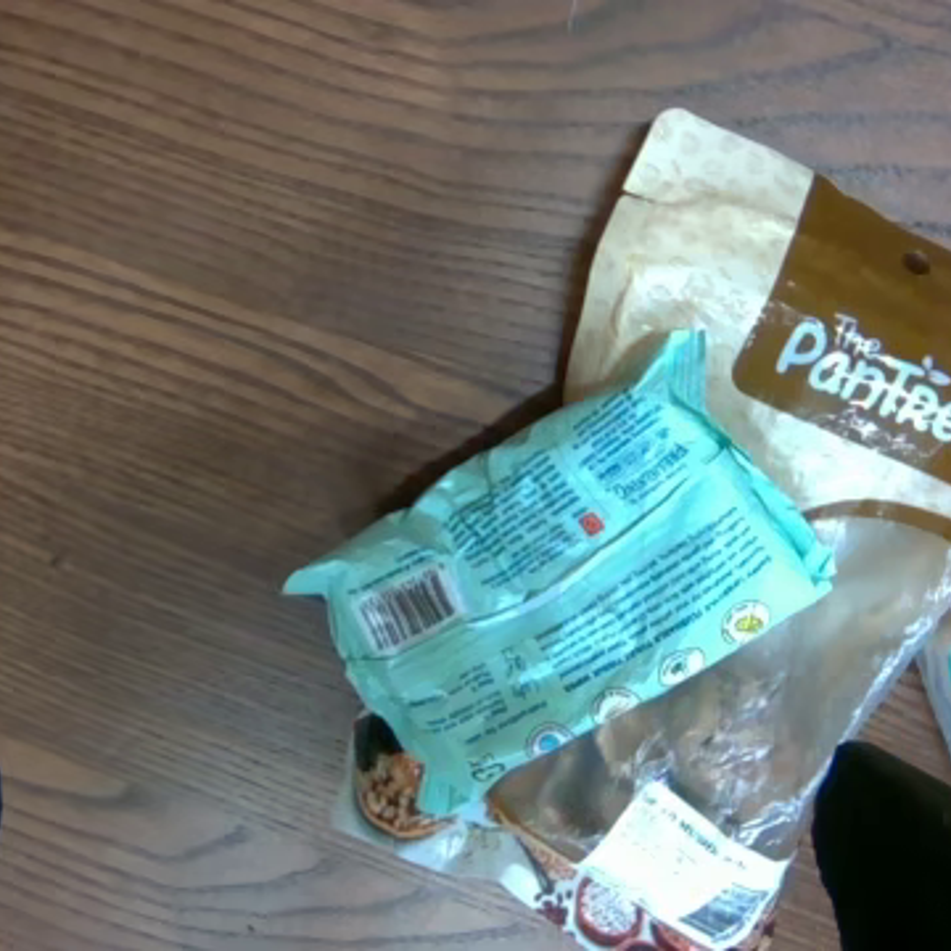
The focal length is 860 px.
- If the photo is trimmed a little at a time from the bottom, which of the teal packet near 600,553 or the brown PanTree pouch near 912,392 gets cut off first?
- the teal packet
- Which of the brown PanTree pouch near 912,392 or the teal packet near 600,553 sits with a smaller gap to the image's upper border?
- the brown PanTree pouch
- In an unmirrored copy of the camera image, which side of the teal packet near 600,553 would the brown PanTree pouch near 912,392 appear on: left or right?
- right
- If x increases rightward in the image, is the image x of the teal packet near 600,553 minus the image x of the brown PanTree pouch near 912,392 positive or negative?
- negative
